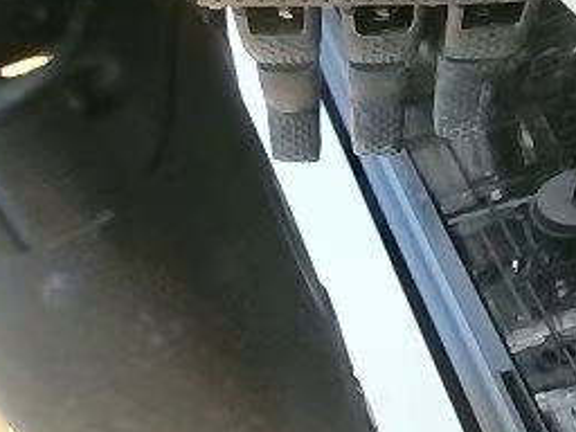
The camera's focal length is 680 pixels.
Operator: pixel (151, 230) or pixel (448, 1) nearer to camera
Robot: Pixel (151, 230), it seems.
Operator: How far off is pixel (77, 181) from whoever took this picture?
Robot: 0.052 metres.
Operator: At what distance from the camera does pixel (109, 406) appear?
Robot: Depth: 0.060 metres.
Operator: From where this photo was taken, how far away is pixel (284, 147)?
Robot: 0.165 metres or so.
